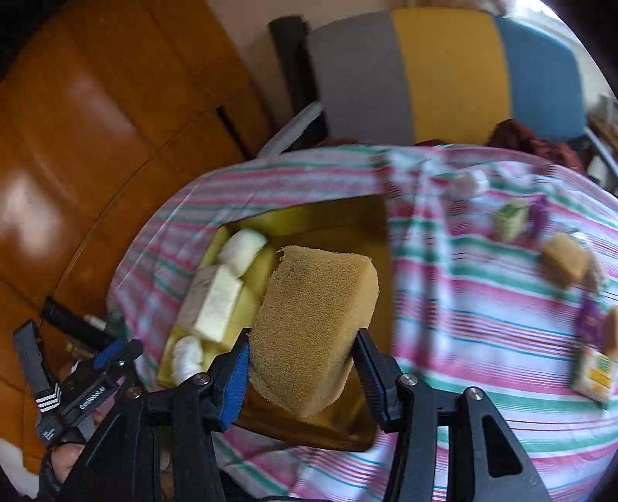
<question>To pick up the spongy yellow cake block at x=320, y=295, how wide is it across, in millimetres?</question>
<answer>51</answer>
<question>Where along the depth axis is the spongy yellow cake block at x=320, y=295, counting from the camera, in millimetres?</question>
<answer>115</answer>
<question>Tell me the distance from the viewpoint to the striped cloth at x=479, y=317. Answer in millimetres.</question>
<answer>196</answer>
